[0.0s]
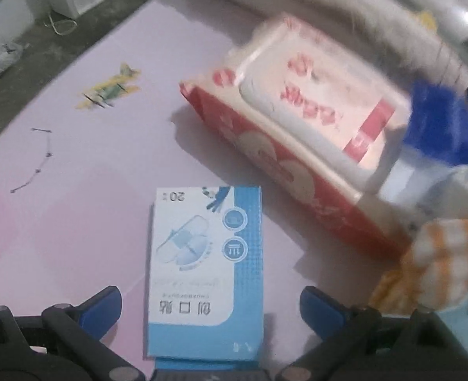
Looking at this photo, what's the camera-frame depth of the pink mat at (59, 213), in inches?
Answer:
Approximately 8.3 inches.
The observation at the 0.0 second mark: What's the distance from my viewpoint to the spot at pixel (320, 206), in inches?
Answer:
Approximately 7.5 inches.
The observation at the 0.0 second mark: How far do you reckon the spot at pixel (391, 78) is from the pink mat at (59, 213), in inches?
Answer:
Approximately 11.2 inches.
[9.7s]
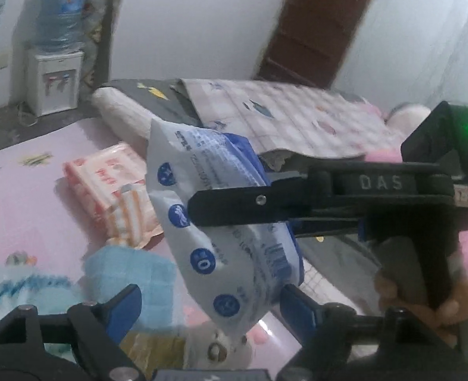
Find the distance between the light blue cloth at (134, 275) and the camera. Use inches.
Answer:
Approximately 11.1 inches.
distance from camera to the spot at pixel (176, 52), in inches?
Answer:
Approximately 80.9 inches.
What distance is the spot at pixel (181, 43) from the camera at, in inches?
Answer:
Approximately 79.8 inches.
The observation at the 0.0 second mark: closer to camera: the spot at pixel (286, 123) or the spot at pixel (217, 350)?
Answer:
The spot at pixel (217, 350).
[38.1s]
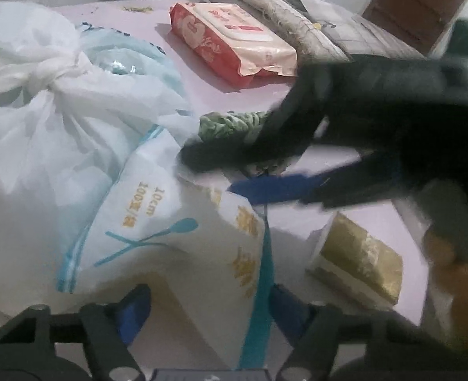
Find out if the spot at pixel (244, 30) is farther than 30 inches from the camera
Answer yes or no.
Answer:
No.
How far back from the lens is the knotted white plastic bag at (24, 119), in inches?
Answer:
Approximately 4.0 inches.
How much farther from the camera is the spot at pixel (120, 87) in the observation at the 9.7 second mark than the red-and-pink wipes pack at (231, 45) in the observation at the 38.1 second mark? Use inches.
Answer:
10.3 inches.
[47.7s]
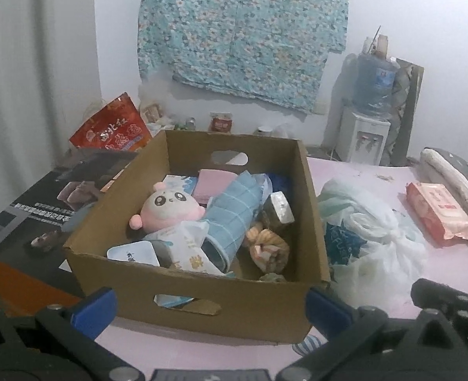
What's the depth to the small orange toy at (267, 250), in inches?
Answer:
Approximately 14.3 inches.
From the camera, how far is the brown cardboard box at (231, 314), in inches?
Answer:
Approximately 10.9 inches.
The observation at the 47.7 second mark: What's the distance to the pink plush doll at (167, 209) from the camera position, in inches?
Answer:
Approximately 15.5 inches.
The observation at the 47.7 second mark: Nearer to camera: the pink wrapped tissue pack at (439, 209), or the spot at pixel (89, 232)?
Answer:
The spot at pixel (89, 232).
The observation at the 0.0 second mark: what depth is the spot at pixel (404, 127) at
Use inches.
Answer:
Approximately 6.9 inches.
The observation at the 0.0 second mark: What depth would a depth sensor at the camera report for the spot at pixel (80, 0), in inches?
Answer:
Approximately 39.8 inches.
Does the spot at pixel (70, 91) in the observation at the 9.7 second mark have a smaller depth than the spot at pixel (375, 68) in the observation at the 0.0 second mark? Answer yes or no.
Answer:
No.
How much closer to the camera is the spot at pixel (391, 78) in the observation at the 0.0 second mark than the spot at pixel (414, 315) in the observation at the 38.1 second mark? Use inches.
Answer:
1.5 inches.
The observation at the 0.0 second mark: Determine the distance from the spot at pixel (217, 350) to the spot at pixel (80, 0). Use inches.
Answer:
Approximately 57.9 inches.
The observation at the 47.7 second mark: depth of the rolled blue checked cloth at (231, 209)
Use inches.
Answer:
Approximately 15.7 inches.
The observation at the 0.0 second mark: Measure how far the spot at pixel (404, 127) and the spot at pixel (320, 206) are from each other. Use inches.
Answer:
Approximately 3.3 inches.
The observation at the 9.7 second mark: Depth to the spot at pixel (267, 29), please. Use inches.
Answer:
Approximately 102.2 inches.
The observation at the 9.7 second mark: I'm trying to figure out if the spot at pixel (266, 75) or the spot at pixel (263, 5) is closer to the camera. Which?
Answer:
The spot at pixel (263, 5).
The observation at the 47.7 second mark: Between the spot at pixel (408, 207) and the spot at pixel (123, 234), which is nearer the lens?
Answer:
The spot at pixel (123, 234).
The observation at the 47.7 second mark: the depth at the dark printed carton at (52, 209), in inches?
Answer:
Approximately 21.3 inches.
